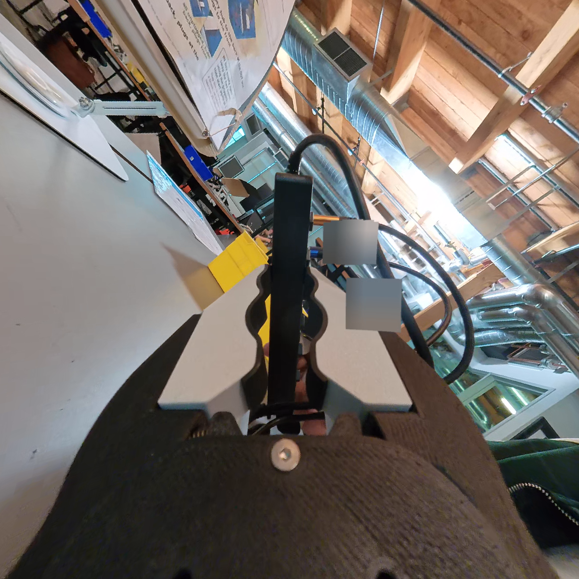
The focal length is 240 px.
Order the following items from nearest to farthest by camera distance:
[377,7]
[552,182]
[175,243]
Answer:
[175,243] → [552,182] → [377,7]

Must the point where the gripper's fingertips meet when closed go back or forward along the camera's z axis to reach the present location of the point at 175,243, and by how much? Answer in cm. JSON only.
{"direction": "forward", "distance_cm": 24.4}

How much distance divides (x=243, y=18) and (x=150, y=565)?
496mm

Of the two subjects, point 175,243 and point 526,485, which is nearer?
point 526,485

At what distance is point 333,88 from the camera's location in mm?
2940

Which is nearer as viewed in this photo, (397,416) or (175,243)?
(397,416)

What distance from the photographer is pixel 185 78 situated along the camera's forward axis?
283 mm

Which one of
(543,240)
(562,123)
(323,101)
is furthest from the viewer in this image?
(323,101)

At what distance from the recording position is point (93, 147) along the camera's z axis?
1.074ft

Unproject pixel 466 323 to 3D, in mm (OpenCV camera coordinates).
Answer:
(104, 20, 143)

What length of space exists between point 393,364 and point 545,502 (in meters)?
0.288

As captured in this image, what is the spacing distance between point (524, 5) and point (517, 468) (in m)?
3.213

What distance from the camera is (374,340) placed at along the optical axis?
0.272ft

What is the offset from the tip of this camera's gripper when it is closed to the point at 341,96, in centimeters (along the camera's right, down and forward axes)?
(62.5, -228.4, 274.7)

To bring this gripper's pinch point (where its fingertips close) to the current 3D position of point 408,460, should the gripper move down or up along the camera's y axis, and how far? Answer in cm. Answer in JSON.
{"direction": "down", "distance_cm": 4.9}

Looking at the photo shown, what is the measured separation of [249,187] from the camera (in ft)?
8.952

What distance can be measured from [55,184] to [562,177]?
3.615m

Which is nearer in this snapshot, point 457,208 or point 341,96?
point 457,208

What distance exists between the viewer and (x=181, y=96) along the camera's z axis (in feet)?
0.962

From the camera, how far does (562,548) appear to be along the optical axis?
0.641 feet

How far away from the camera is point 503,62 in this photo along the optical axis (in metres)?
2.152

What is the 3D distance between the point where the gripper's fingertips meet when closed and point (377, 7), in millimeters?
4338

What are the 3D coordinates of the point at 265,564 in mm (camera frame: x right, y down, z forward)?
(-4, 42, 38)

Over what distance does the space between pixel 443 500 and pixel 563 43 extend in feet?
9.037

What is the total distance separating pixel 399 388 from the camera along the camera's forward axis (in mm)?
68

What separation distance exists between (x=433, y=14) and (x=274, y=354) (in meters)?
2.906

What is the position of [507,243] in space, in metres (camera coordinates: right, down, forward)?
(2.169, -0.456, 2.411)
